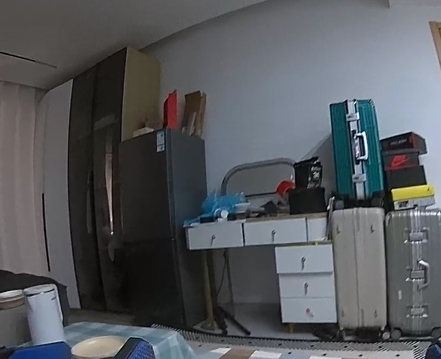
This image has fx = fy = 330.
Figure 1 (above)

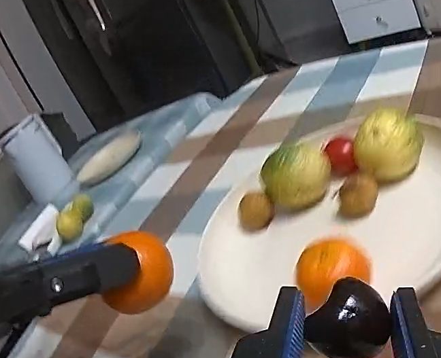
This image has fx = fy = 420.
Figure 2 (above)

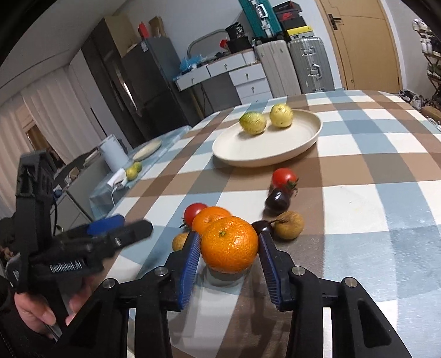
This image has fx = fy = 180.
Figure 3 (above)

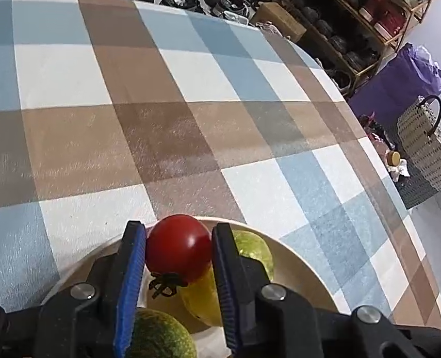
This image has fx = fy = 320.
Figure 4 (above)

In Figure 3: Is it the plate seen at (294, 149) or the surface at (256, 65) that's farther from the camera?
surface at (256, 65)

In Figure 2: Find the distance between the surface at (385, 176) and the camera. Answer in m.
0.27

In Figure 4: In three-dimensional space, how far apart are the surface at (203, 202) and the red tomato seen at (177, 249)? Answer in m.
0.09

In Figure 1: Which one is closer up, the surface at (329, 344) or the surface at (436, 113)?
surface at (329, 344)

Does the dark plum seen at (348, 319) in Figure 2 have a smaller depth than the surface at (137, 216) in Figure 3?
yes

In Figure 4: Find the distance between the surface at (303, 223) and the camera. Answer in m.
0.26

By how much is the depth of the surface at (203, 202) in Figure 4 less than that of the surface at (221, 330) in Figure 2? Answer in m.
0.04

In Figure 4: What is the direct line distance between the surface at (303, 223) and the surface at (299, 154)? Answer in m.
0.08

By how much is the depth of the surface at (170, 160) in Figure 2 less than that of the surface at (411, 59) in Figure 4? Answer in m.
0.58

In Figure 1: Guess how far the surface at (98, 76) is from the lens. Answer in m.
2.91

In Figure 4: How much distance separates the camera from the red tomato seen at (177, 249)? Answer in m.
0.12

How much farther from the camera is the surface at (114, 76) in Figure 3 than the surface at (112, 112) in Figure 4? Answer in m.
1.81

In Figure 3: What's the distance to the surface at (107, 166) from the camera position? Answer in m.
1.17

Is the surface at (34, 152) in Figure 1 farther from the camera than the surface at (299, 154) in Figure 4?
yes

